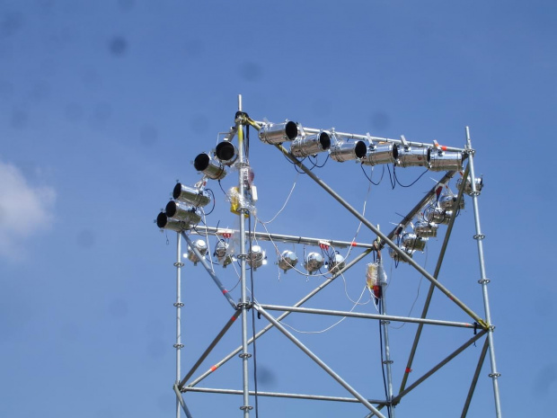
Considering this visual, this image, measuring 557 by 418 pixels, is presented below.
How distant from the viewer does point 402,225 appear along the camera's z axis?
72.0ft

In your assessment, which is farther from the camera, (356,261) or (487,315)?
(356,261)

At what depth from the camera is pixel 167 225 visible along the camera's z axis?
20547mm

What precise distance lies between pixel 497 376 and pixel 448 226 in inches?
120

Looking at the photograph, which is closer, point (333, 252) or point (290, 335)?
point (290, 335)

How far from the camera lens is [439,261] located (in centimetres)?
1964

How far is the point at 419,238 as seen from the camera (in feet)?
71.6

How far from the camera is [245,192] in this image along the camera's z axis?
18.0m

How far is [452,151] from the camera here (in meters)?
19.6

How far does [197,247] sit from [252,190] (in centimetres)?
366

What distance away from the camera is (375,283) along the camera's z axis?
2253 cm

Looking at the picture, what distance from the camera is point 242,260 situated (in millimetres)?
17250

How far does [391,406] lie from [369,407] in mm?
4059

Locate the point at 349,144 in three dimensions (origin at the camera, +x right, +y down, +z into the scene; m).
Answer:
(1.27, -1.15, 19.00)

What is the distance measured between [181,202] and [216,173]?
4.72ft

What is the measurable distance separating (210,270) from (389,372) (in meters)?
4.98

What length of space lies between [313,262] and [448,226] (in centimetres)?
402

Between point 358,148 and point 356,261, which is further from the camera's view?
point 356,261

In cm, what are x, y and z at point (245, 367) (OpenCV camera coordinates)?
(-51, 246, 1653)

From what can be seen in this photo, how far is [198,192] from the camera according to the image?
20.2 metres

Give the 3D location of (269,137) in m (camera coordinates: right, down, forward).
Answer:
(-0.16, -1.24, 18.38)
